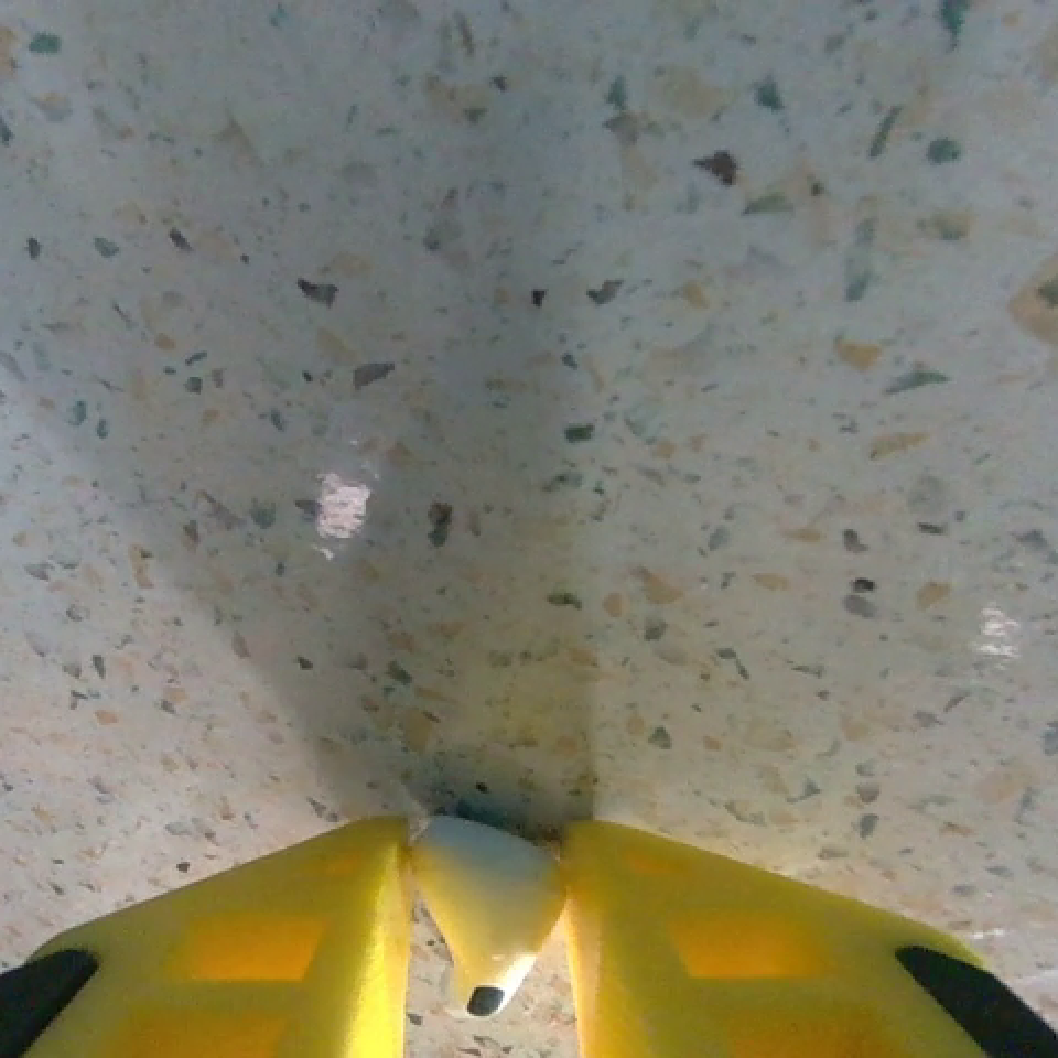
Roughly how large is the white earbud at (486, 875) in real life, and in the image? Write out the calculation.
Physical size ≈ 1.7 cm
Edge pixels: (465, 818), (525, 975)
Size in the image = √((525 − 465)² + (975 − 818)²) = 168 px
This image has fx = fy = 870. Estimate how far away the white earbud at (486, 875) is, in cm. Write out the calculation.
Distance from the camera = focal length × physical size ÷ size in the image = 870 × 1.7 ÷ 168 = 8.8 cm
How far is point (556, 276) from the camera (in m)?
0.063
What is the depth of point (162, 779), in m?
0.103
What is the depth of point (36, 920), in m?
0.127
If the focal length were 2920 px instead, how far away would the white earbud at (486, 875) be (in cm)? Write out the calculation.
Distance from the camera = focal length × physical size ÷ size in the image = 2920 × 1.7 ÷ 168 = 29.5 cm
